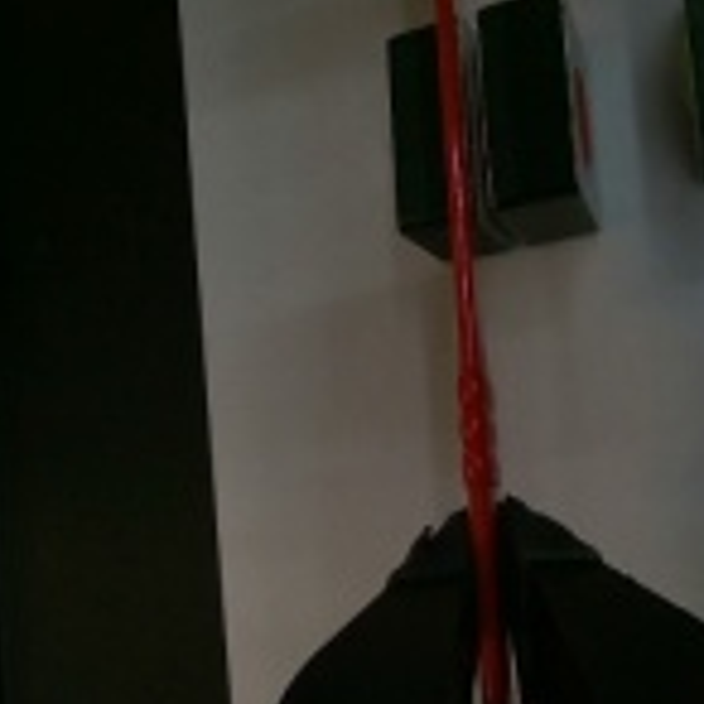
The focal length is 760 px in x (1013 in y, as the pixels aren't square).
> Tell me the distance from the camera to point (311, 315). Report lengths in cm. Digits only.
23.8
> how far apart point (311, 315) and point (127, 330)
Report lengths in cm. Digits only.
7.2
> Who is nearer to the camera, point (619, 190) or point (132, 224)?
point (619, 190)
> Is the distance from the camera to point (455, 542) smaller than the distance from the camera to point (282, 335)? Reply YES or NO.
YES
